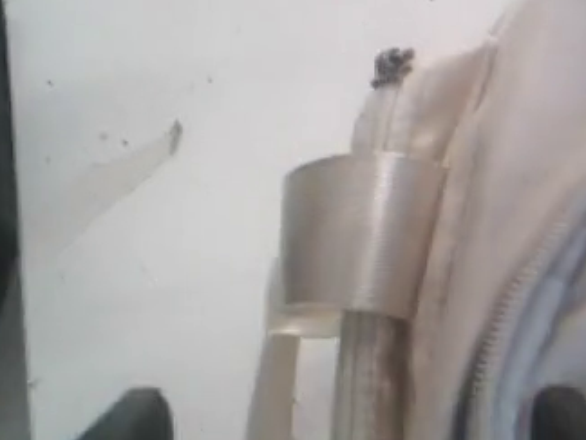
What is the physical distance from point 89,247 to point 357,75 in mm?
129

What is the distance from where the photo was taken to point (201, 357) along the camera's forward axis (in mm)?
334

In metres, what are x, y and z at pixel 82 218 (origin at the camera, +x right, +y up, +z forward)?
(-0.084, 0.001, 0.362)

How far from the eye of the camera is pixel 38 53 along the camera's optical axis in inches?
15.57

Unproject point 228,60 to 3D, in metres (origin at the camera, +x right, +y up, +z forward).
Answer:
(-0.027, 0.068, 0.381)

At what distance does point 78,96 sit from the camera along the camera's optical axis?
384 millimetres

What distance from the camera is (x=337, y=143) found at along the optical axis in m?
0.359

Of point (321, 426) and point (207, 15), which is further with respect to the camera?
point (207, 15)

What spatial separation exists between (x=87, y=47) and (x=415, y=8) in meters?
0.142

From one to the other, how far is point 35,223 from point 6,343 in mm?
49

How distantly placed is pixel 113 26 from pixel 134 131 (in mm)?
54

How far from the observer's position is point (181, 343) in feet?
1.105

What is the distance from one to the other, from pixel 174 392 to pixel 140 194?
0.270 feet

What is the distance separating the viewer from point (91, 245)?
0.357 metres

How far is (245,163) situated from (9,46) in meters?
0.122

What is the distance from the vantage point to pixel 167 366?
334mm

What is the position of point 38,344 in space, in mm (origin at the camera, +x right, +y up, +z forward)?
(-96, -47, 344)

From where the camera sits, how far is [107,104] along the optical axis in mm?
381

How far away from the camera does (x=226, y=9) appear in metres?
0.391
